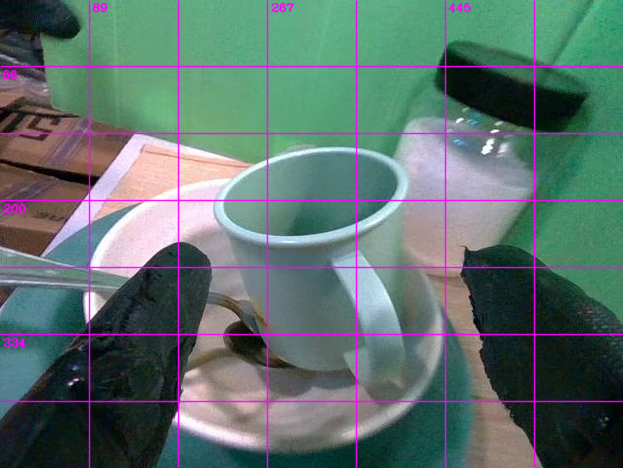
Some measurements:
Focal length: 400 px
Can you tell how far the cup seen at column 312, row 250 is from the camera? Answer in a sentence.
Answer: It's roughly 0.138 m from the lens.
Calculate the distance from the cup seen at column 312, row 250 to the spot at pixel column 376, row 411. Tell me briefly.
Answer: 0.066 m or so.
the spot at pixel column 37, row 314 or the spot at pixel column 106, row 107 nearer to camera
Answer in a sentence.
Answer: The spot at pixel column 37, row 314 is closer to the camera.
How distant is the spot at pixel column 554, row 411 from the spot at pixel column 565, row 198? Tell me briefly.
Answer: Around 0.247 m, point to point.
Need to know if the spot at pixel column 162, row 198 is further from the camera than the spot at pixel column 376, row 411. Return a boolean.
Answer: true
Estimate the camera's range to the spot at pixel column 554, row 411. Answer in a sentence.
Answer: It's 0.068 m away.
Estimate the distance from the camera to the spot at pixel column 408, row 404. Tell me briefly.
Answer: Roughly 0.147 m from the viewpoint.
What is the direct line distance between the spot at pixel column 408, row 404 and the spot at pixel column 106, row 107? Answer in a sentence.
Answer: That's roughly 0.387 m.
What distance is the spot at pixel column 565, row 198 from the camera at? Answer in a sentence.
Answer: I'd say 0.270 m.
